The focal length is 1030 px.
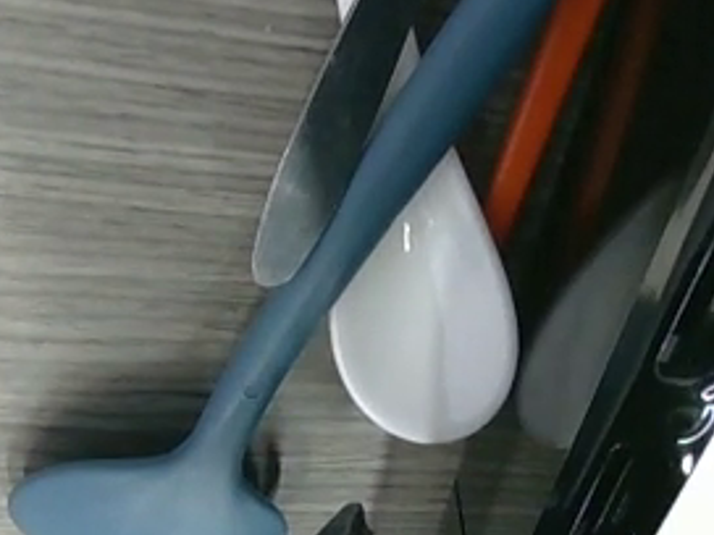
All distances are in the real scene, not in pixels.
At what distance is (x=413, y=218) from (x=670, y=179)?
4.5 cm

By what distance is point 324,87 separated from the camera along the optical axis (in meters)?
0.12

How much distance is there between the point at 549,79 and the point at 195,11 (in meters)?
0.04

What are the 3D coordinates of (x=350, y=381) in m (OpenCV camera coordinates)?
(-0.001, 0.016, 0.141)

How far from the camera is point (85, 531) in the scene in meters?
0.16

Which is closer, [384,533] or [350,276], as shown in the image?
[350,276]

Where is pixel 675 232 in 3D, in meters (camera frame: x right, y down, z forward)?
(0.025, -0.003, 0.079)

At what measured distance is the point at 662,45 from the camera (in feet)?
0.31

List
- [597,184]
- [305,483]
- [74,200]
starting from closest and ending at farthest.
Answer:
[597,184]
[74,200]
[305,483]

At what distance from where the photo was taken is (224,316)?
146 mm

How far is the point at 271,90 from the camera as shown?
0.409ft

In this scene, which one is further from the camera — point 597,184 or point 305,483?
point 305,483

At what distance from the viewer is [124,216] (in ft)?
0.44

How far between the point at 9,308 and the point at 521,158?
0.07 metres

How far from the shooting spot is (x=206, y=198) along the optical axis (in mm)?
134

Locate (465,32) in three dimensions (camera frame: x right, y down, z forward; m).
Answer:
(0.011, -0.024, 0.109)

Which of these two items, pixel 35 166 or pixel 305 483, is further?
pixel 305 483

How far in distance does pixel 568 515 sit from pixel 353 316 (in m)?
0.05

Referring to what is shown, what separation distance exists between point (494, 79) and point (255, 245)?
3.5 cm

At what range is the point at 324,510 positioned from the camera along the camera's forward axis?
0.18 m

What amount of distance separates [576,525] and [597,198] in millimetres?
36

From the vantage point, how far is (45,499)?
15.5 centimetres

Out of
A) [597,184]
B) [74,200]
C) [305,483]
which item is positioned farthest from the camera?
[305,483]
